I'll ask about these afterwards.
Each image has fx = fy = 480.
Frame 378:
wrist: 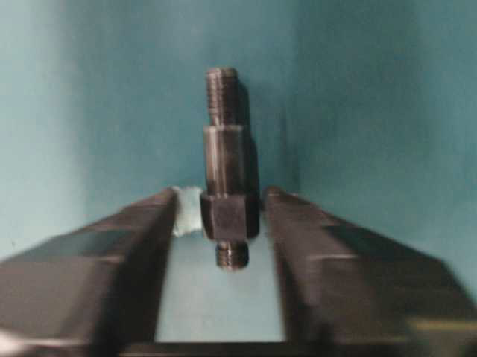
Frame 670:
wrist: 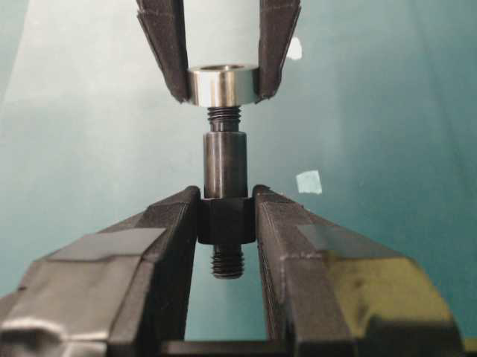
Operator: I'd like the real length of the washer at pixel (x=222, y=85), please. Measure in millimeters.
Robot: 20
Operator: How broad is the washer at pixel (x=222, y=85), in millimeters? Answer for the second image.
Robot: 13
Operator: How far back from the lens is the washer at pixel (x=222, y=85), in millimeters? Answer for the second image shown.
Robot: 150
